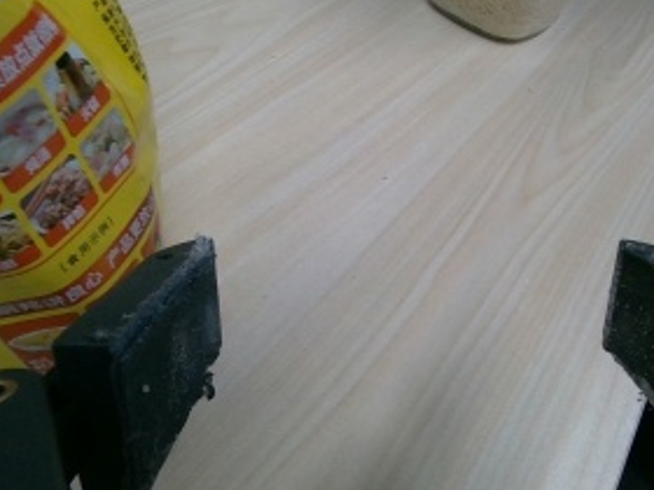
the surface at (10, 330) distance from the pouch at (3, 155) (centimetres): 4.9
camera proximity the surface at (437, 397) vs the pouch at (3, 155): pouch at (3, 155)
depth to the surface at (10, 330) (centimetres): 12.6
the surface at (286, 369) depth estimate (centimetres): 16.1
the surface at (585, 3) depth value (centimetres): 32.1
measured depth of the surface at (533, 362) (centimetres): 16.6
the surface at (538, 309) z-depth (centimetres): 17.9
